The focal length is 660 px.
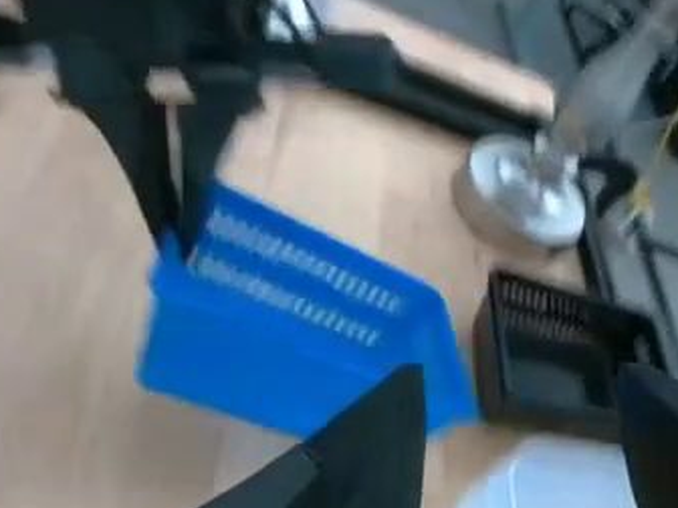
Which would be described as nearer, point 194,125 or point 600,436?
point 194,125

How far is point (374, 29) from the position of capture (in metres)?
0.699

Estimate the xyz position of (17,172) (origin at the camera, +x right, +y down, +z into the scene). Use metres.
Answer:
(-0.193, -0.049, 0.442)

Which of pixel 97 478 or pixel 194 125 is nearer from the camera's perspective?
pixel 194 125

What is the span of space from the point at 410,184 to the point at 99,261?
0.866ft

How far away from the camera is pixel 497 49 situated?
9.094 feet

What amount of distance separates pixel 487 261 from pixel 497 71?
0.305 meters

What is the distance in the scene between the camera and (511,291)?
18.62 inches

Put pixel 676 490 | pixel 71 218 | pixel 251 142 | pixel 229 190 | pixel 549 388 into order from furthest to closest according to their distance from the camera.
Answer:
pixel 251 142
pixel 549 388
pixel 71 218
pixel 229 190
pixel 676 490

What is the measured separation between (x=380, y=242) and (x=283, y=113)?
0.145 m

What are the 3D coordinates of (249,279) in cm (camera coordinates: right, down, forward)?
(-4.5, 1.4, 35.9)

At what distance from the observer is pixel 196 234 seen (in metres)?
0.290

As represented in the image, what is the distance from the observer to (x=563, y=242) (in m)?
0.561

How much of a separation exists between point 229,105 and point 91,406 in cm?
19.0

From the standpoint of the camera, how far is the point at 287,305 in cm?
36.8

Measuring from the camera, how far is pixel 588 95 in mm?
495

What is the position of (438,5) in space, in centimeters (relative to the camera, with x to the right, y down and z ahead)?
(43.4, -107.0, 281.0)

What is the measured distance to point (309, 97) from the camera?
60.0 cm

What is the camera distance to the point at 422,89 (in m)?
0.644

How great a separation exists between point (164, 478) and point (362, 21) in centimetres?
51.0

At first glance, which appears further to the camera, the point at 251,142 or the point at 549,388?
the point at 251,142

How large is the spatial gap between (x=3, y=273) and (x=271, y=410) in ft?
0.617

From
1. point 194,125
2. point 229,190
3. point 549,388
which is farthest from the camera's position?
point 549,388
